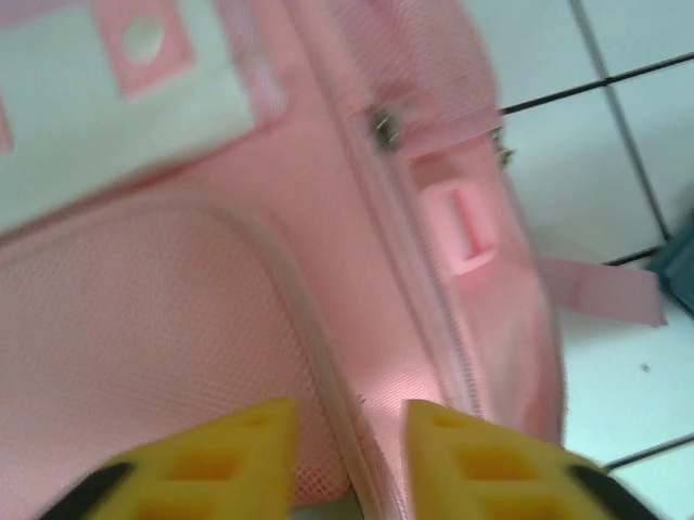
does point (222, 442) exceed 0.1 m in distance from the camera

No.

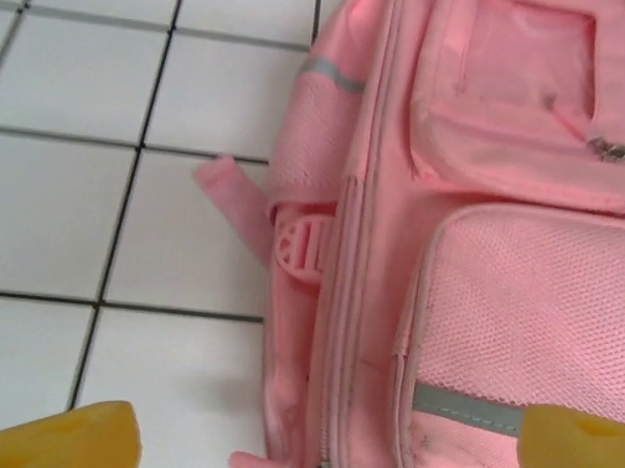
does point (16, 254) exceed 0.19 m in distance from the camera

Yes.

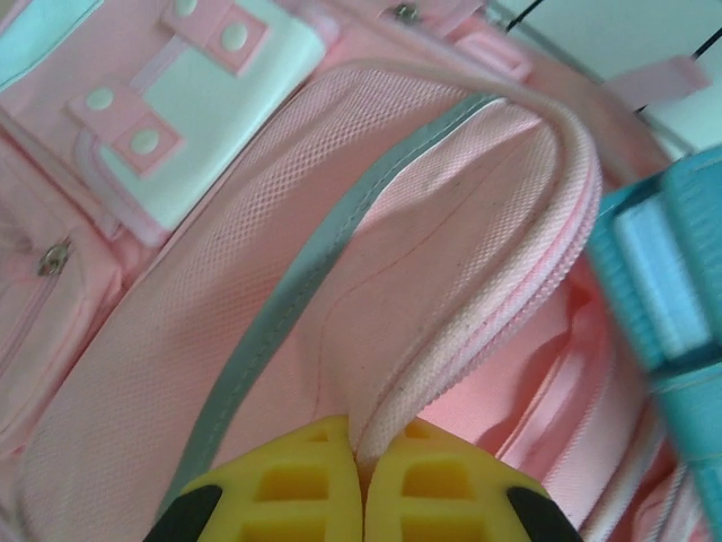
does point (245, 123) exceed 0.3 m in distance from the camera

No.

